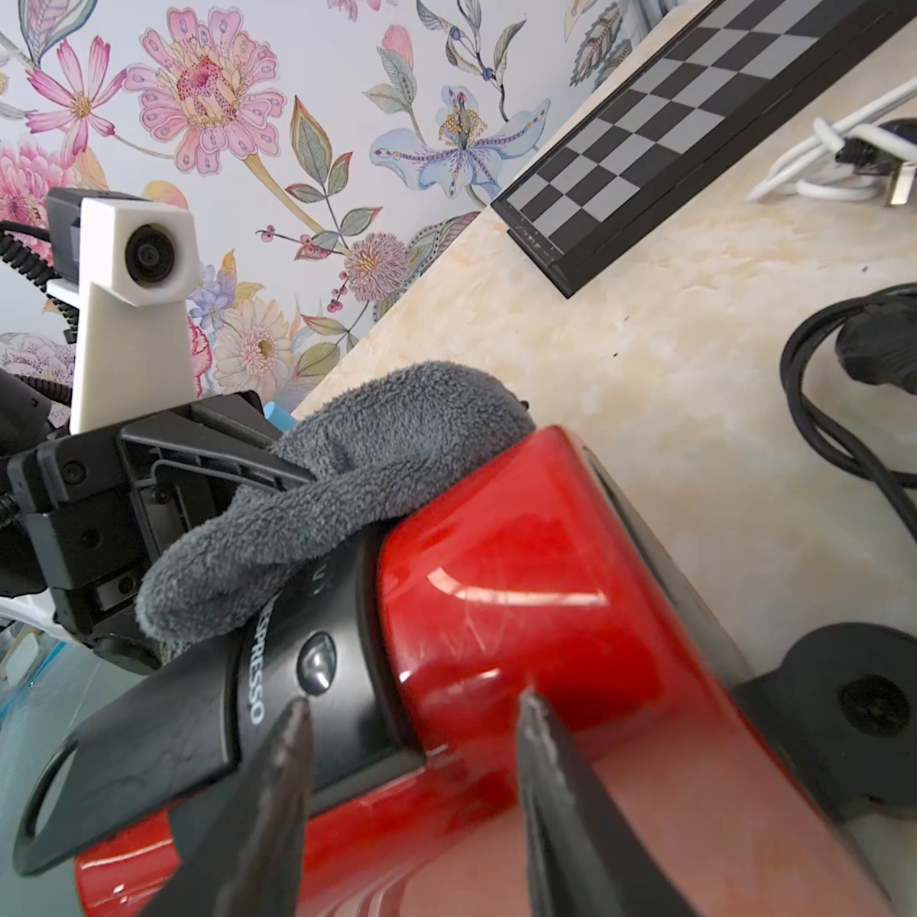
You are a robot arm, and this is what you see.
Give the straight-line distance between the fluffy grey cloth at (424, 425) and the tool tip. 7.2 centimeters away.
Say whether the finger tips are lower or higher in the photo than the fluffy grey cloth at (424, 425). In the photo, the finger tips appear lower than the fluffy grey cloth at (424, 425).
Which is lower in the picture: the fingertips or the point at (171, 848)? In the picture, the point at (171, 848) appears lower than the fingertips.
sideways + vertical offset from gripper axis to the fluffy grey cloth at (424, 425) The gripper should go 0.1 centimeters to the right and 2.8 centimeters up.
